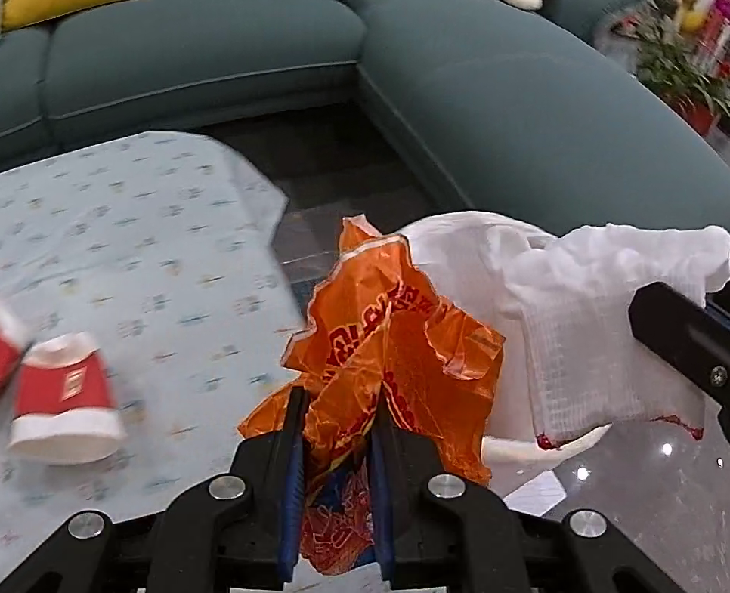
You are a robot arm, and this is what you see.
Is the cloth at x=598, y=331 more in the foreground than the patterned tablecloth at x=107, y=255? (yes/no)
Yes.
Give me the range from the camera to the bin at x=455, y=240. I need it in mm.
437 millimeters.
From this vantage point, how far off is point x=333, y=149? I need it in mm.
1194 millimeters.
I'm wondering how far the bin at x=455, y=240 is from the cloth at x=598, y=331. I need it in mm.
313 millimeters.
